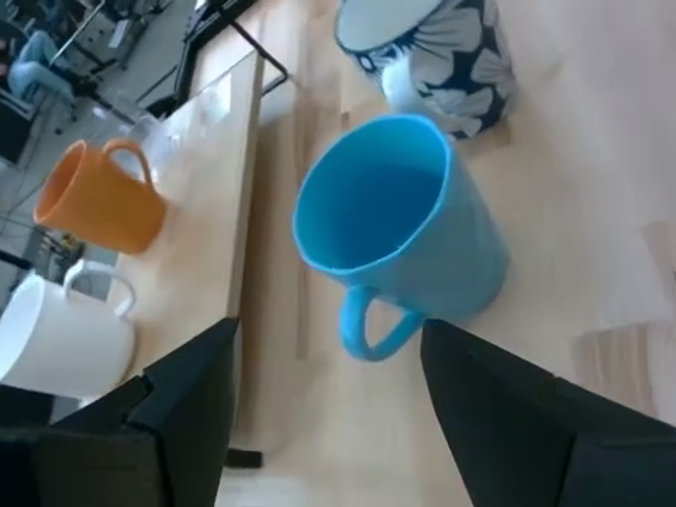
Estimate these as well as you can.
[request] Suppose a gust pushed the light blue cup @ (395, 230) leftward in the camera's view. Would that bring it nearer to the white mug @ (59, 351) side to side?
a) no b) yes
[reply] b
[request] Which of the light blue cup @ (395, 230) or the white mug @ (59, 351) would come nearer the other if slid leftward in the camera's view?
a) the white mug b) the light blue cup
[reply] b
